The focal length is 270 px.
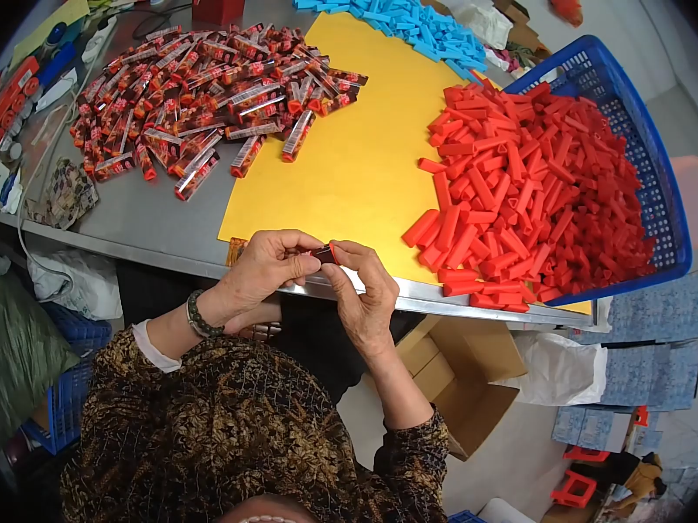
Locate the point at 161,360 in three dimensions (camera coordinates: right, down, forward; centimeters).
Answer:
(-20.7, 10.8, 22.9)

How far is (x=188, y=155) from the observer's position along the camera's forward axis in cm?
31.1

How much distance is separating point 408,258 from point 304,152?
0.244 metres

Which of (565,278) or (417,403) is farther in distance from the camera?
(565,278)

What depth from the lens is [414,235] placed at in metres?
0.439

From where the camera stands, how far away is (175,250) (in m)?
0.321

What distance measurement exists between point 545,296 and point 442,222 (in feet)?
0.968

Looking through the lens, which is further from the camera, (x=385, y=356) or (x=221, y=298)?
(x=385, y=356)

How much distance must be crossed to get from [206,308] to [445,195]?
16.65 inches

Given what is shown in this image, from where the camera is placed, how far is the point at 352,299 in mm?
274

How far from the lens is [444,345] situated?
3.372 ft

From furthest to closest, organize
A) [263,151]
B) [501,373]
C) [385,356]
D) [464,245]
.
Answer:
[501,373] → [464,245] → [263,151] → [385,356]

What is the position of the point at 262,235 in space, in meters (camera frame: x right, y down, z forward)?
(-0.090, -0.027, 0.267)

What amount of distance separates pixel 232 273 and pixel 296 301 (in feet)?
1.118

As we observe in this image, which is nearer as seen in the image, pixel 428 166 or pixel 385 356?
pixel 385 356

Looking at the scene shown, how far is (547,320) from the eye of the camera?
500 mm

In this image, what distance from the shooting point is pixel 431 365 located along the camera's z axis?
40.99 inches

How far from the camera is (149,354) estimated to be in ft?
0.717

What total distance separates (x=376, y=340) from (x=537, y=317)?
0.451 m

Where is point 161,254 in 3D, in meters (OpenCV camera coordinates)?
(-0.255, -0.010, 0.300)

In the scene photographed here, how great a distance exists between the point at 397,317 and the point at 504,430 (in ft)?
3.852

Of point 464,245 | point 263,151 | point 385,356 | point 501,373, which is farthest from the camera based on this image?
point 501,373

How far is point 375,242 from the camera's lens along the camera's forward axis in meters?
0.418
